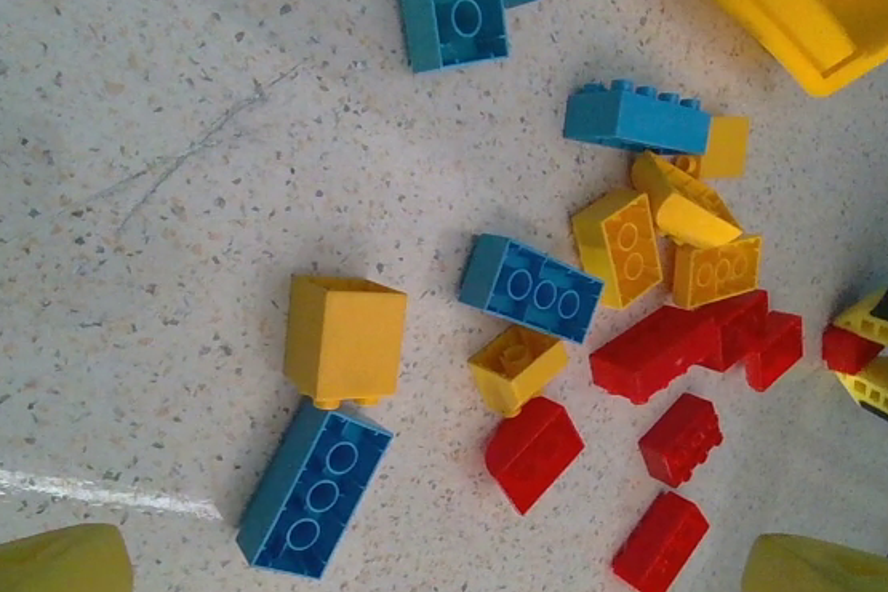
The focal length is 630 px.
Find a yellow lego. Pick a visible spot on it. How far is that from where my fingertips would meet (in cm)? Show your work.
Where the fingertips would meet: pixel (433, 562), depth ≈ 9.3 cm
Yellow lego: pixel (341, 340), depth ≈ 21.2 cm
Forward = object depth − fingertip depth = 21.2 − 9.3 = 11.9 cm
Right of the fingertips ≈ -3.0 cm
Down from the fingertips ≈ -3.2 cm
Distance = √(forward² + right² + down²) = √(11.9² + (-3.0)² + (-3.2)²) = 12.7 cm
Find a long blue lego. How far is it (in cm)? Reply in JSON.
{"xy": [314, 485], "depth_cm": 23.0}
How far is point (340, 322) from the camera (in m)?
0.210
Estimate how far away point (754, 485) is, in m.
0.465
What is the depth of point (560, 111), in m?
0.280
